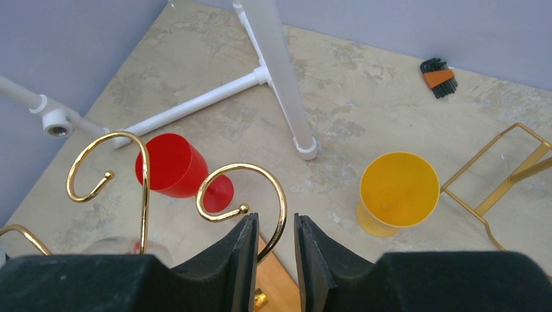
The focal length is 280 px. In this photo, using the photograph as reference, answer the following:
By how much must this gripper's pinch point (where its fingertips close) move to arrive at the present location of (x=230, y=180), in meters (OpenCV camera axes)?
(-0.092, 0.012, 0.378)

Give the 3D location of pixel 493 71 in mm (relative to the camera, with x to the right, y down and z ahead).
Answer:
(370, -154, 488)

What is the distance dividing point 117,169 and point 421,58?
2.120 feet

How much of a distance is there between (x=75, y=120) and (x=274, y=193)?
369mm

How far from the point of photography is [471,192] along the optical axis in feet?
1.436

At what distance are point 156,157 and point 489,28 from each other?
53.8 cm

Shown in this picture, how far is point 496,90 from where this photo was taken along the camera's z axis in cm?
48.4

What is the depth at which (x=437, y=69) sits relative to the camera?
20.15 inches

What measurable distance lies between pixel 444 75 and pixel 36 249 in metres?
0.857

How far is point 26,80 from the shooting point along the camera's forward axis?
0.555 meters

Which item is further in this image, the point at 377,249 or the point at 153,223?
the point at 153,223

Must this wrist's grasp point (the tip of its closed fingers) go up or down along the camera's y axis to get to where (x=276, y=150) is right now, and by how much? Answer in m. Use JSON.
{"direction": "up", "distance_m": 0.044}

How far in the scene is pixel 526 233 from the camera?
0.405 metres

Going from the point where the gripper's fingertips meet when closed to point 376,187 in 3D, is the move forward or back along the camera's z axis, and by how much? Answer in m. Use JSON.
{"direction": "forward", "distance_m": 0.216}

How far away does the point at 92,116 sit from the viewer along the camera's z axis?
0.651m

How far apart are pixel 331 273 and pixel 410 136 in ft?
1.571

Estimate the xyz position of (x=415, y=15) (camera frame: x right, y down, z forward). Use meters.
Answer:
(0.225, -0.241, 0.468)

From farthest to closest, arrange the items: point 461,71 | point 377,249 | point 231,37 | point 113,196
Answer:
1. point 231,37
2. point 113,196
3. point 461,71
4. point 377,249

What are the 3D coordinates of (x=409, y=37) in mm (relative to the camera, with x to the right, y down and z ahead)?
(233, -223, 510)

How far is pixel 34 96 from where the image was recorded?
0.432m

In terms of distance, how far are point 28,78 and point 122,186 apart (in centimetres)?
28.2

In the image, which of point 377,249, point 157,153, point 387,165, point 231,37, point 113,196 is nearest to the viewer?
point 387,165

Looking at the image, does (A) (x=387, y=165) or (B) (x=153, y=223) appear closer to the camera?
(A) (x=387, y=165)

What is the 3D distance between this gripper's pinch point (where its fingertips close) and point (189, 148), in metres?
0.263

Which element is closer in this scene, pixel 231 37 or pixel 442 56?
pixel 442 56

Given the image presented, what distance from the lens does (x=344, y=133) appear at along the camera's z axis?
20.18 inches

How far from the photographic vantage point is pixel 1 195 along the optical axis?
0.588m
